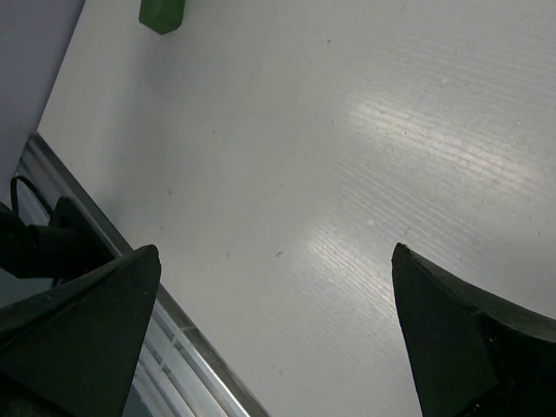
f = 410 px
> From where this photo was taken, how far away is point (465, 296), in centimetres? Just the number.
9.3
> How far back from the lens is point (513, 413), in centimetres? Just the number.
6.6
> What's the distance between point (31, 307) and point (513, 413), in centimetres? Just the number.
9.8
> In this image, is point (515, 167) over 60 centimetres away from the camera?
no
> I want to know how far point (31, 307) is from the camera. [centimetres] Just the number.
9.0
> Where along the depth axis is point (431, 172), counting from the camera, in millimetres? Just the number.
263
